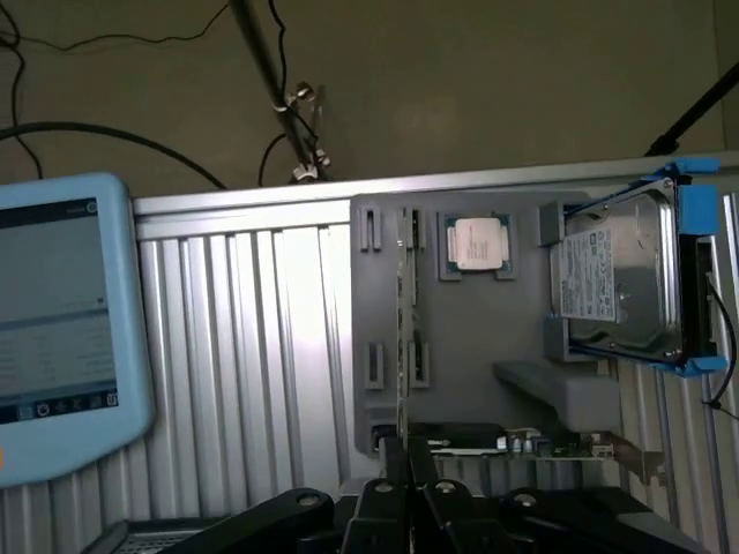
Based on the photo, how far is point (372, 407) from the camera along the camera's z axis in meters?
0.373

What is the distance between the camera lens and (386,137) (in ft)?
4.122

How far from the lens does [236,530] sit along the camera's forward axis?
8.9 cm

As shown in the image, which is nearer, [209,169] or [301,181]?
[301,181]

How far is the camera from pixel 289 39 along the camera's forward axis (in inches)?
49.72

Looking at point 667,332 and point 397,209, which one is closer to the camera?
point 667,332

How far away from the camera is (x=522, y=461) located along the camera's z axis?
0.385 metres

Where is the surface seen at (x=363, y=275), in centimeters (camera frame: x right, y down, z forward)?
(-0.5, -0.6, 38.0)

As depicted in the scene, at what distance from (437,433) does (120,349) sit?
0.802 ft

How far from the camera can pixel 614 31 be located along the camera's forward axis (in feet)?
4.276

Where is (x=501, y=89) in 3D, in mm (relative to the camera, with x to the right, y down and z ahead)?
(377, -547, 1279)

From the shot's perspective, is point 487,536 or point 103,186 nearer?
point 487,536

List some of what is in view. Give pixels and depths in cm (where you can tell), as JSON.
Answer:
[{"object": "expansion card", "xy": [497, 440], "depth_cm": 30.6}, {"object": "blue-framed pendant", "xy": [57, 324], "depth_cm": 34.8}, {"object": "ram", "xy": [403, 324]}, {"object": "hard drive", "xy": [612, 278], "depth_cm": 28.9}, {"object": "grey tray", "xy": [484, 334], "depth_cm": 38.2}, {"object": "processor chip", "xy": [479, 246], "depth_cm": 37.1}]

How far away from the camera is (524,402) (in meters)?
0.379

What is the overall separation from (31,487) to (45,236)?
0.684ft

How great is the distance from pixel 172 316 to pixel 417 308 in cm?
20.6

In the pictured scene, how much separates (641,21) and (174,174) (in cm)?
140.4

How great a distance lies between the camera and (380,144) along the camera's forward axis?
1.254m
